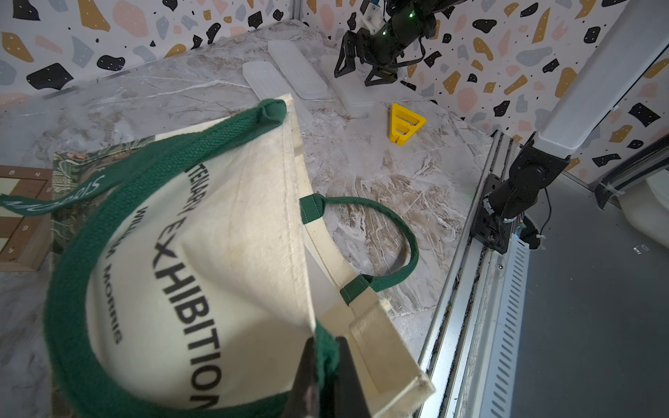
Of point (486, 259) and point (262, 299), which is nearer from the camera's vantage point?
point (262, 299)

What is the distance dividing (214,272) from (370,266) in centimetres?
28.9

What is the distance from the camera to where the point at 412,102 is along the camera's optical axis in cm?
66.5

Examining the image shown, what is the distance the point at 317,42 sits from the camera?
73.1 centimetres

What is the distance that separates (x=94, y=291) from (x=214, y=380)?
0.089 m

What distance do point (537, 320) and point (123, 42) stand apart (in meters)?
0.907

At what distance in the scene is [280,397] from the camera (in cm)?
9.4

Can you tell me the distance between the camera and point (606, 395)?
1.178 feet

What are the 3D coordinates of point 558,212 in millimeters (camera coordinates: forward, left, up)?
(567, -550, 12)

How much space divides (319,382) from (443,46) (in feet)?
2.627

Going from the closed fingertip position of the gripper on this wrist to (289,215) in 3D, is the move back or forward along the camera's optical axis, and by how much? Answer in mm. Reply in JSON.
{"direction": "forward", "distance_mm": 18}

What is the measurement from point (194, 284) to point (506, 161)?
74.1 cm

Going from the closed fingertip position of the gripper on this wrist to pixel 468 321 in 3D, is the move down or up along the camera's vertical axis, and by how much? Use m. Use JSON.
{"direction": "down", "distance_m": 0.102}

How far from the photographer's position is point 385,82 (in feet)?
1.758

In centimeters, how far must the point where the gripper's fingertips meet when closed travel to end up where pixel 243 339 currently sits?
4.4

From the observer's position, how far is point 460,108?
69.8cm

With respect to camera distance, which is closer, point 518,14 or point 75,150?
point 75,150

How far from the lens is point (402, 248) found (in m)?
0.408

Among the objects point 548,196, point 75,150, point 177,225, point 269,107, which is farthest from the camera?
point 548,196

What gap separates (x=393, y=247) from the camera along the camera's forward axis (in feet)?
1.326

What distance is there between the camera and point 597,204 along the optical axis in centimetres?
62.9

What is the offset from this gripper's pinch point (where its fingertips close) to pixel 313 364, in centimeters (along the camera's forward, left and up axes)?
(-2.0, 0.6, 0.7)

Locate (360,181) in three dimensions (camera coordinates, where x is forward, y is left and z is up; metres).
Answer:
(0.463, -0.058, 0.066)

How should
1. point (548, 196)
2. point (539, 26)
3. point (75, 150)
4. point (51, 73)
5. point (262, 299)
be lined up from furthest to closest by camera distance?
point (548, 196) > point (539, 26) > point (51, 73) > point (75, 150) > point (262, 299)

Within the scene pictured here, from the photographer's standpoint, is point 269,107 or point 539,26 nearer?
point 269,107

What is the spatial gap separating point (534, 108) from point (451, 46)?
261 mm

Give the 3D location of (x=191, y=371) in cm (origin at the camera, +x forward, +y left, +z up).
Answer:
(10.9, 6.4, -6.7)
